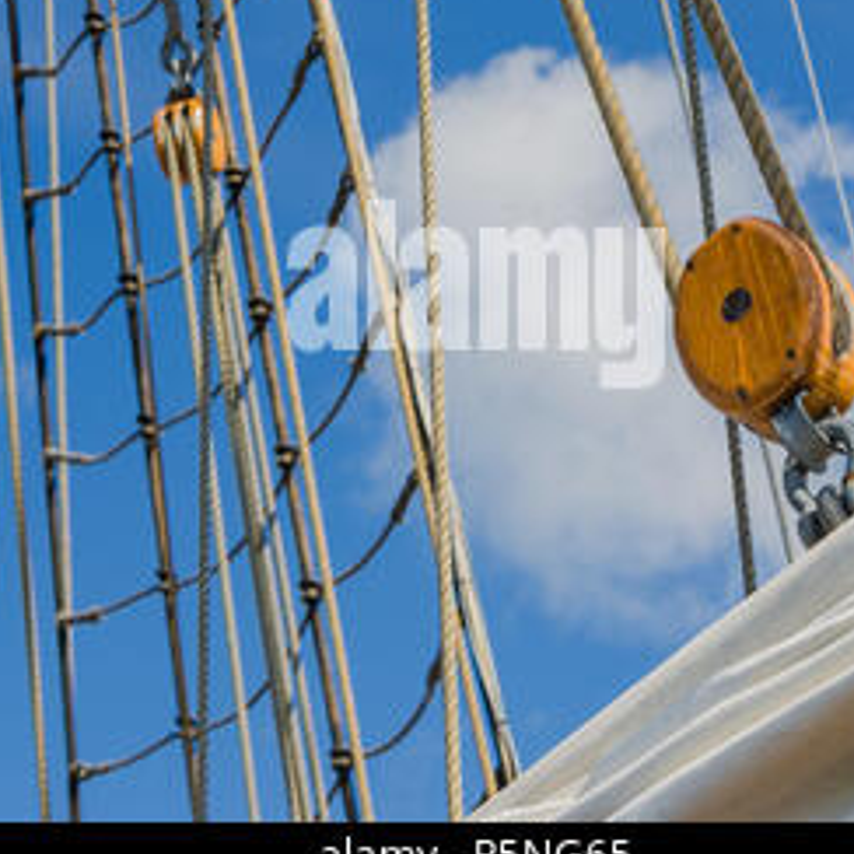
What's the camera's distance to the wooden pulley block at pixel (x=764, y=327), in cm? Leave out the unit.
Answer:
298.3
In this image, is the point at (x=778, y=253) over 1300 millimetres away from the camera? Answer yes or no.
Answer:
yes
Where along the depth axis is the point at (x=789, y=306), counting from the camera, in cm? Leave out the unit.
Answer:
296.3
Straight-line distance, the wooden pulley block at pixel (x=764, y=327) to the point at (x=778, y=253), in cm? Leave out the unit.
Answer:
7.1
